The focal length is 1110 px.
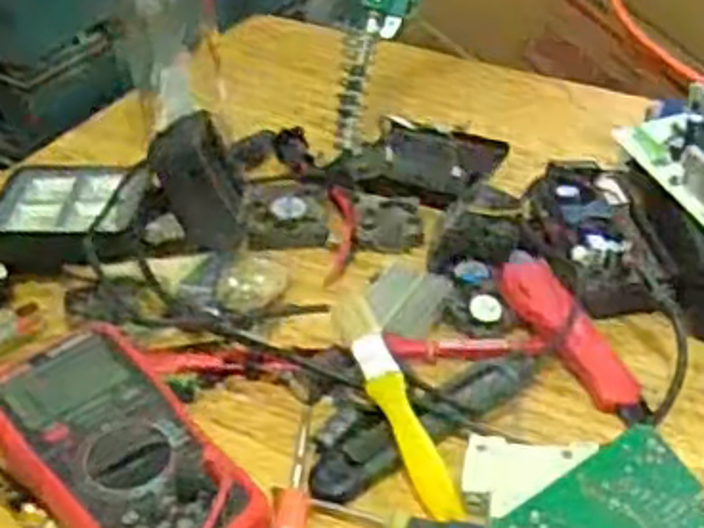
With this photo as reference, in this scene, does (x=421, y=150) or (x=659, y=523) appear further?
(x=421, y=150)

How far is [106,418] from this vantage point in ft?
2.035

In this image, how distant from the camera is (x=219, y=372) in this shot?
705 mm

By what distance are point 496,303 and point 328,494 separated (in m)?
0.177

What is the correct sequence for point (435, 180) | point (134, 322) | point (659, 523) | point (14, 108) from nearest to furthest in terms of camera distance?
point (659, 523), point (134, 322), point (435, 180), point (14, 108)

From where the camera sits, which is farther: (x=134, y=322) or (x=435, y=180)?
(x=435, y=180)

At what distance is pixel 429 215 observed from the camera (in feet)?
2.680

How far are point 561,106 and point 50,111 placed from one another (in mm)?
463

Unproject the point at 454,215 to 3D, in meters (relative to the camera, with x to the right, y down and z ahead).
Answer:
(0.074, -0.035, 0.793)

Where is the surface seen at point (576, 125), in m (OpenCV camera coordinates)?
(0.184, -0.114, 0.901)

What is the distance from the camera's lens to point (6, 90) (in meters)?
1.006

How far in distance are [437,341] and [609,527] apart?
193 millimetres

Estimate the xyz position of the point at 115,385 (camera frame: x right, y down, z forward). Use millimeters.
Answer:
(-135, 70, 642)

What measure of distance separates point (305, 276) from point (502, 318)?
0.152m

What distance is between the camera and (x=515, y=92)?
959mm

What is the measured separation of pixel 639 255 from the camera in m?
0.720

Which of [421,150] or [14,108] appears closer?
[421,150]

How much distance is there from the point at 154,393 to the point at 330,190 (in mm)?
257

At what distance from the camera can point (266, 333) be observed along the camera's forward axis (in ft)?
2.394

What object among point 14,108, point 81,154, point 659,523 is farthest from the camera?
point 14,108

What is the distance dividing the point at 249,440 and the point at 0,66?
504 millimetres

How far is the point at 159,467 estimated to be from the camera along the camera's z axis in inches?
23.51

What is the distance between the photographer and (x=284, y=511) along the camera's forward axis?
1.981ft
